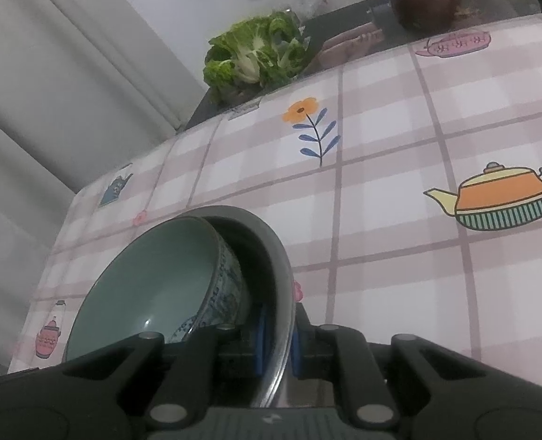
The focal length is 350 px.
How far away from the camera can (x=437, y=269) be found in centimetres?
16.1

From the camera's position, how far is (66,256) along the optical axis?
1.410 ft

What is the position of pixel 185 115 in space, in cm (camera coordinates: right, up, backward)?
(-45.0, 55.3, -175.6)

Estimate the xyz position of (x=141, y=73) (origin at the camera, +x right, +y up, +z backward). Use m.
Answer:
(-0.640, 0.729, -1.551)

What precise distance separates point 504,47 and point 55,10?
5.634 feet

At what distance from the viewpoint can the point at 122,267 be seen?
0.635ft

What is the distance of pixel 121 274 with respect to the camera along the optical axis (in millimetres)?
193

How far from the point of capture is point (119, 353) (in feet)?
0.261

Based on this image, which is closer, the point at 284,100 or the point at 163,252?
the point at 163,252

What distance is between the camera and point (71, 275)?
38.5cm

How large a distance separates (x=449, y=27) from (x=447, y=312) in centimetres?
37.1

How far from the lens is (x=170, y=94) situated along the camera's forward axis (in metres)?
1.654

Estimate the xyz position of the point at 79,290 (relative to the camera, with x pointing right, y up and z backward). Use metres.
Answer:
(-0.219, -0.079, -0.352)

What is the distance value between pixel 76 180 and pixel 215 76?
3.515 feet

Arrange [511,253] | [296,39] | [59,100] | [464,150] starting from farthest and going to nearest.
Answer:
[59,100], [296,39], [464,150], [511,253]

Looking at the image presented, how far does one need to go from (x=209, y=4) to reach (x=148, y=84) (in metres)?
0.620

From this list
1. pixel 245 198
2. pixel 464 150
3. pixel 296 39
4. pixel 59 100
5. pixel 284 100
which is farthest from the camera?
pixel 59 100

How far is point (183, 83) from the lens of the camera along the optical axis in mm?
1597

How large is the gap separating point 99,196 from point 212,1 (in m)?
1.761

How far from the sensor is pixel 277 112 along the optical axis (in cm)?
33.4

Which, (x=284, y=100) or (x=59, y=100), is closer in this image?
(x=284, y=100)

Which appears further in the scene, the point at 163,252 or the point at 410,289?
the point at 163,252

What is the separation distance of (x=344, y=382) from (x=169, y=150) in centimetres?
39.8
